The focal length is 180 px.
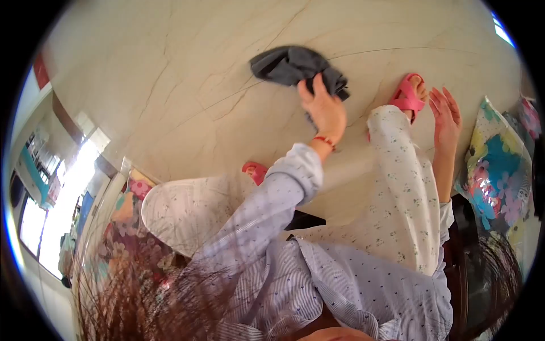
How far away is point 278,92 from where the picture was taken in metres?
0.386

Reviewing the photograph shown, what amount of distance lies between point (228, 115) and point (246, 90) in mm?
103

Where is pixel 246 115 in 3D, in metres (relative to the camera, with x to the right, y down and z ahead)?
(-0.083, -0.172, 0.461)

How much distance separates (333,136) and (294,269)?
0.810 feet

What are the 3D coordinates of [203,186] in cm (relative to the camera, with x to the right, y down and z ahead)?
(-18.9, 2.2, 42.9)

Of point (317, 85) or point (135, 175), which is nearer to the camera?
point (317, 85)

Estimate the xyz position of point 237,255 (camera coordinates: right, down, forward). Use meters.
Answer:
(-0.050, 0.101, 0.209)

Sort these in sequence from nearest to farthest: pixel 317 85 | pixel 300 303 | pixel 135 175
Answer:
pixel 300 303 < pixel 317 85 < pixel 135 175

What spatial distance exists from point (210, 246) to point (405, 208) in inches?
11.03

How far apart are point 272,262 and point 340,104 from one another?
31.6 cm

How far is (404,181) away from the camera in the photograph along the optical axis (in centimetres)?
22.2

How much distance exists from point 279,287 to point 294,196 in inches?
6.12

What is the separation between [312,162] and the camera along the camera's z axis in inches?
11.69

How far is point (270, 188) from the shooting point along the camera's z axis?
0.280 meters

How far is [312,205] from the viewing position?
86.4 centimetres

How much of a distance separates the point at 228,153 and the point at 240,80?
0.270 metres

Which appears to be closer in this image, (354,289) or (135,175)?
(354,289)

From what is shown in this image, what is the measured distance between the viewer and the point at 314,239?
0.398m

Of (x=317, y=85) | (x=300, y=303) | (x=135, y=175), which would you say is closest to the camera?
(x=300, y=303)

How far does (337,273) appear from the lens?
0.193 m

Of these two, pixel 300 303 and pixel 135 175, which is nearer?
pixel 300 303

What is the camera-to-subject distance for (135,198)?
65.1 cm

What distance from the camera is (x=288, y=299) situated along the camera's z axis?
15.5 centimetres
